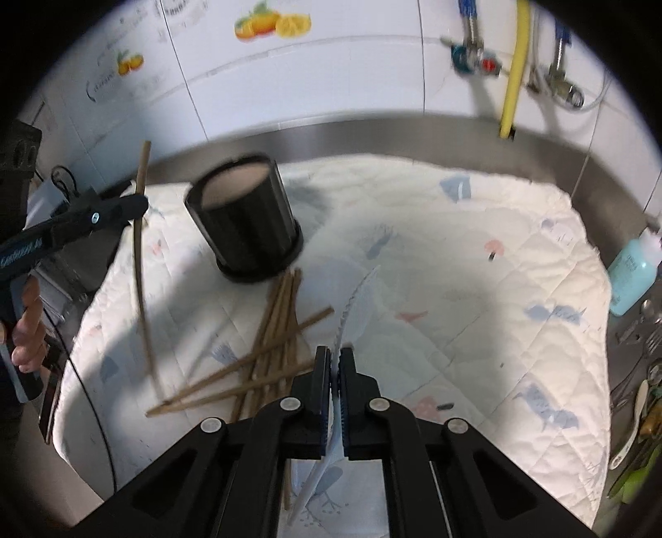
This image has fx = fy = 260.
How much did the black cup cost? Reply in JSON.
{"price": null, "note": "can't tell from the photo"}
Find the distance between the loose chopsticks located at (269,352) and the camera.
About 22.4 cm
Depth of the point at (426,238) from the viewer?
About 27.9 cm
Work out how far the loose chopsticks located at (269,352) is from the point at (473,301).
About 20.5 cm
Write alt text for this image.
Two grippers work above a patterned quilted cloth scattered with wooden sticks beside a dark cup.
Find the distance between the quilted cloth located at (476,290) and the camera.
About 23.1 cm
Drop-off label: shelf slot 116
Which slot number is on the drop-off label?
Slot 116
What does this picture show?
A black gripper reaches over a white quilted cloth with thin wooden sticks and a black cup on it, while another gripper at the left holds a stick.
